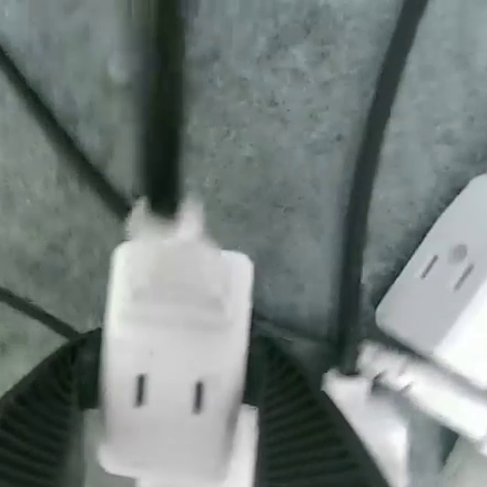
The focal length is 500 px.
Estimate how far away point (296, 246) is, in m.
0.139
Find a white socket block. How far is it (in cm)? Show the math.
Position in the image: (173, 322)
Endpoints: (102, 345), (245, 361)
Size in pixels = √((245 - 102)² + (361 - 345)²) = 144 px
Actual size ≈ 3.2 cm
Distance = focal length · actual size / size in pixels = 500 · 3.2 / 144 = 11.1 cm
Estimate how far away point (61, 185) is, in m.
0.134
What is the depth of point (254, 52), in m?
0.129
